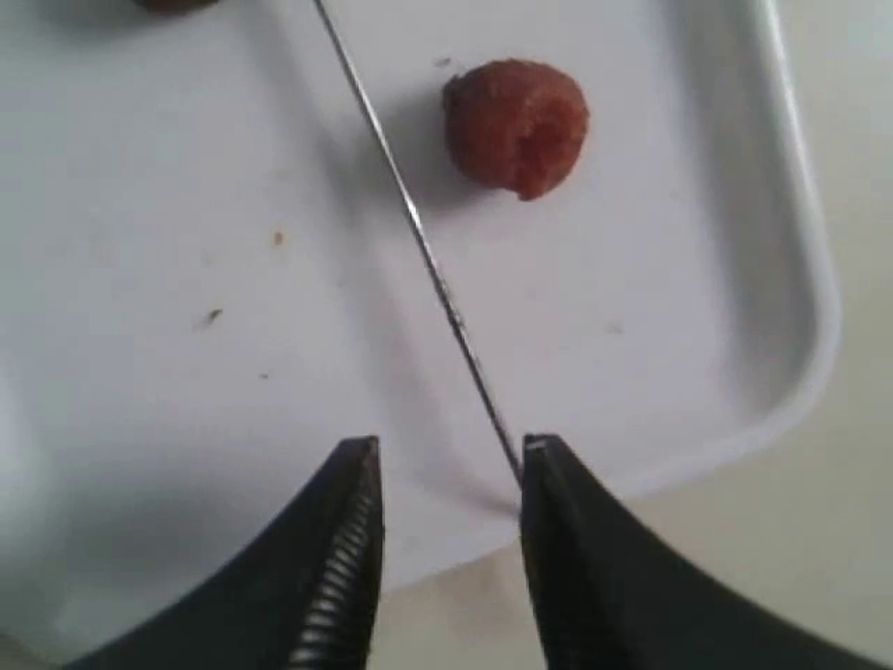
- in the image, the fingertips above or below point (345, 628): above
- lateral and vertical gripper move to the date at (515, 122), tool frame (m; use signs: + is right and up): (0.011, 0.059)
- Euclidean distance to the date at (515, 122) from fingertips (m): 0.065
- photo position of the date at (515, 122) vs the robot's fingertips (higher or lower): higher
